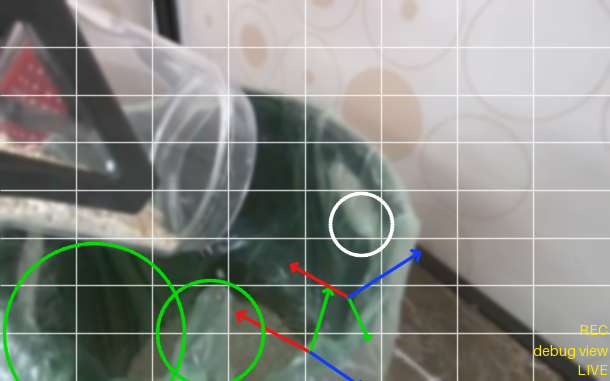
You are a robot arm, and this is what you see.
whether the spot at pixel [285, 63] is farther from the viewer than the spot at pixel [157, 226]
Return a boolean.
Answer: True
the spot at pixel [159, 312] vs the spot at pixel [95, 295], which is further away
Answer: spot at pixel [159, 312]
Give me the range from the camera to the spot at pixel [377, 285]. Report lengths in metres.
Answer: 0.177
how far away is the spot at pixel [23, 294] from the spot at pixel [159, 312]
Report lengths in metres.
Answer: 0.196
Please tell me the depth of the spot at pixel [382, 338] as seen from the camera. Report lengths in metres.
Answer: 0.157
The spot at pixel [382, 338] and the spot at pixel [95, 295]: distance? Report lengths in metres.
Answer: 0.212
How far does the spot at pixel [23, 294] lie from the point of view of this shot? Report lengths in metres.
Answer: 0.167
